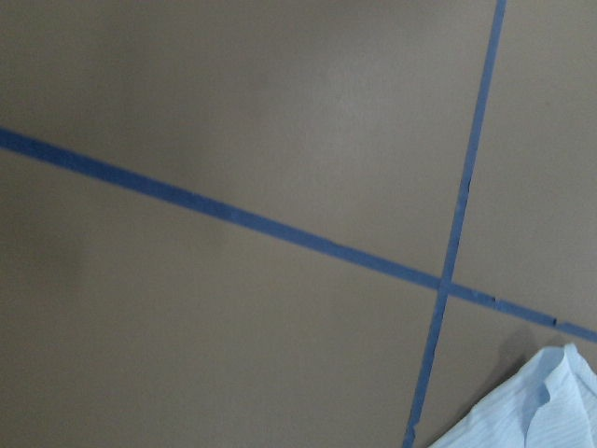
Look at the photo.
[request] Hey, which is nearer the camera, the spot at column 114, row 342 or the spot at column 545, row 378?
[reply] The spot at column 114, row 342
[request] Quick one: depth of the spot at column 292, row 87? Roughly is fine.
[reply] 27cm
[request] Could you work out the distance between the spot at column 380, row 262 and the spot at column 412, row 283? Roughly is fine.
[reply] 3cm
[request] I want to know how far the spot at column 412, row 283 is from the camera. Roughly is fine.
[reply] 30cm
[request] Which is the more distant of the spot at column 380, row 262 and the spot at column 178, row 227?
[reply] The spot at column 380, row 262
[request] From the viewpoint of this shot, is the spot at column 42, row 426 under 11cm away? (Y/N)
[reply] N
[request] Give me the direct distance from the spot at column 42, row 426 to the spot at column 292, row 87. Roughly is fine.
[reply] 23cm
